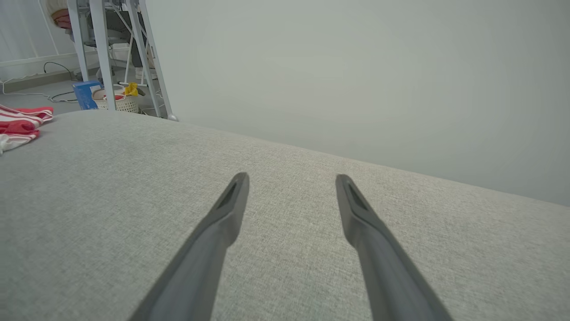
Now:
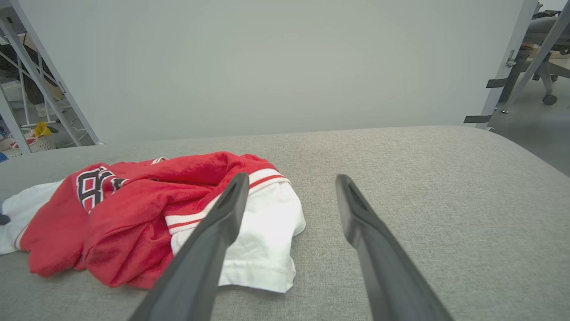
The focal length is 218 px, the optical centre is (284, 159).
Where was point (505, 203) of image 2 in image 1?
out of view
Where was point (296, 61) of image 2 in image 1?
[420, 74]
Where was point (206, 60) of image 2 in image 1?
[302, 52]
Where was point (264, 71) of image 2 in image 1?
[370, 78]
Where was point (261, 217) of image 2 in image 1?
out of view
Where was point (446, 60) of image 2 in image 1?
out of view
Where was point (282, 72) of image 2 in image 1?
[394, 84]
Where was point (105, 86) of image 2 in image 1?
[191, 60]
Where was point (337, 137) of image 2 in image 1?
[479, 200]
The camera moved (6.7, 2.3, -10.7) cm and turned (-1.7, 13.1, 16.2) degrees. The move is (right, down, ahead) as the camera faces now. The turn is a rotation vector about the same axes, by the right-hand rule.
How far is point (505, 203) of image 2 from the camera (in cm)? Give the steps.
In image 1: out of view, so can't triangulate
Depth ~ 22.2 cm
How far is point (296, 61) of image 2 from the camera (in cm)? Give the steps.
In image 1: (420, 74)
Lens distortion: small
Corrected for the turn = (420, 74) rotated by (1.7, -13.1, -16.2) degrees = (334, 49)
Disparity in x = 334 - 296 = 38 px
Pixels from centre = 334 - 284 = 50 px
Depth = (focal length * move right - pixels from centre * move ahead) / disparity = (218 * 6.7 - 50 * (-10.7)) / 38 = (1460.6 - (-535)) / 38 = 1995.6 / 38 = 52.5 cm
